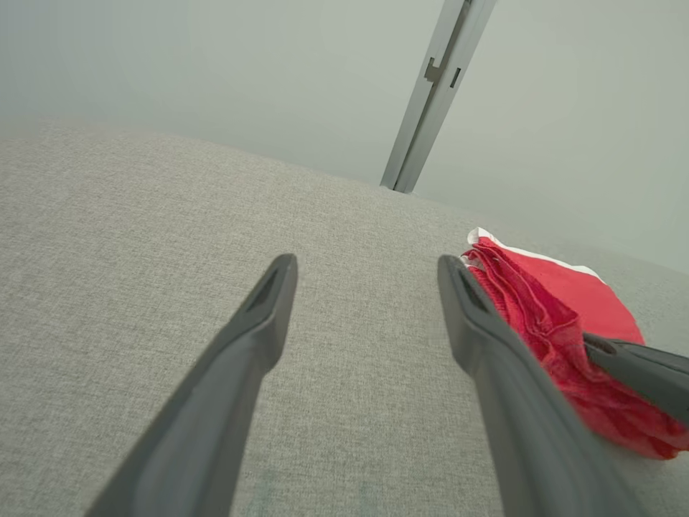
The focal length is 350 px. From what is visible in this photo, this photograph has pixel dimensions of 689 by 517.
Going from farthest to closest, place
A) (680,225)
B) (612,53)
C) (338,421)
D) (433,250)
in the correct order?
(680,225), (612,53), (433,250), (338,421)

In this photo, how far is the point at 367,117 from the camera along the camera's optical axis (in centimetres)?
66.0

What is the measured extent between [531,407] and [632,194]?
3.182 feet

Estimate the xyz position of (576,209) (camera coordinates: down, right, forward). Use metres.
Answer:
(-0.116, 0.549, 0.790)

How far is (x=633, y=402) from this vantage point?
192 millimetres

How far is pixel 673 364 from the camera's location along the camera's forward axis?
0.548 ft

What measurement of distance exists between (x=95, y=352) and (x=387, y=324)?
0.175m

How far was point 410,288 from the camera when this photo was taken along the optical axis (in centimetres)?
28.5

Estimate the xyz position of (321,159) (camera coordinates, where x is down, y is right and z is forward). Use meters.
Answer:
(-0.204, -0.044, 0.712)

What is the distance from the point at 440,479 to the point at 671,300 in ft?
1.405

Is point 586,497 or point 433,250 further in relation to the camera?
point 433,250

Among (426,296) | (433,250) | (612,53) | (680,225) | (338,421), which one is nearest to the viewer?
(338,421)

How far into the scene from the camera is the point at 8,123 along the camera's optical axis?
0.350 m

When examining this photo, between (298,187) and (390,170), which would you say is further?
(390,170)

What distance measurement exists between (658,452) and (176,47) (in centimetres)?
78.3

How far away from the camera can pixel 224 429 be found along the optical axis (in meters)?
0.063

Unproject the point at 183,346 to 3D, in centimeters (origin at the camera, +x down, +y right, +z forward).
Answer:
(5.0, -9.1, 20.1)

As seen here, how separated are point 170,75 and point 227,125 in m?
0.124

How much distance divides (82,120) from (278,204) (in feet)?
0.845

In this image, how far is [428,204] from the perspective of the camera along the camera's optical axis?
1.461ft

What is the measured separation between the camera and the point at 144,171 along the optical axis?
0.325 metres

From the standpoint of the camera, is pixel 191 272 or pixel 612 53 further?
pixel 612 53

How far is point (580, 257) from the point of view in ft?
1.430
